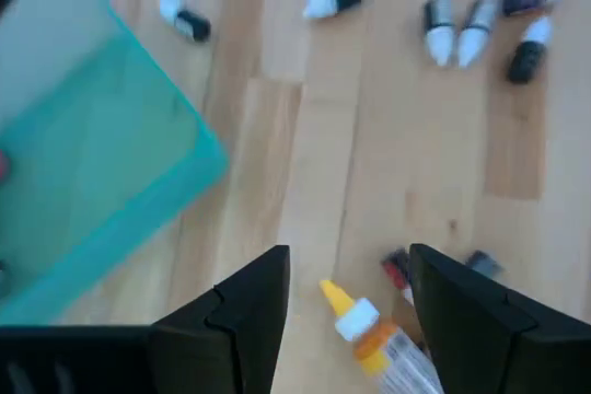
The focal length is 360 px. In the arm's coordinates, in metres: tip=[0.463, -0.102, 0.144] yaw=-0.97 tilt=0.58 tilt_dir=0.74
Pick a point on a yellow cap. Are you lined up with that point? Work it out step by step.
Yellow cap: pixel (340, 300)
Going straight down, the gripper lands at: (354, 273)
Offset right in the picture ~ -0.008 m
Offset up in the picture ~ -0.017 m
Picture right, in the arm's axes = (cos(yaw), sin(yaw)) = (cos(-0.97), sin(-0.97)) = (0.565, -0.825)
Picture up, in the arm's axes = (-sin(yaw), cos(yaw)) = (0.825, 0.565)
Move = offset right * picture right + offset up * picture up = -0.008 * (0.565, -0.825) + (-0.017) * (0.825, 0.565) = (-0.019, -0.003) m
Goal = tip + move = (0.463, -0.102) + (-0.019, -0.003) = (0.444, -0.105) m
Distance to move = sqrt((-0.019)**2 + (-0.003)**2) = 0.019 m
Lined up (within 0.02 m)? 0.019 < 0.02, so yes
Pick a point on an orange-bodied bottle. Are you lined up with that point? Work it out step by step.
Orange-bodied bottle: pixel (389, 356)
Going straight down, the gripper lands at: (354, 273)
Offset right in the picture ~ 0.020 m
Offset up in the picture ~ -0.049 m
Picture right, in the arm's axes = (cos(yaw), sin(yaw)) = (cos(-0.97), sin(-0.97)) = (0.565, -0.825)
Picture up, in the arm's axes = (-sin(yaw), cos(yaw)) = (0.825, 0.565)
Move = offset right * picture right + offset up * picture up = 0.020 * (0.565, -0.825) + (-0.049) * (0.825, 0.565) = (-0.029, -0.044) m
Goal = tip + move = (0.463, -0.102) + (-0.029, -0.044) = (0.434, -0.146) m
Distance to move = sqrt((-0.029)**2 + (-0.044)**2) = 0.053 m
Lined up (within 0.02 m)? 0.053 >= 0.02, so no
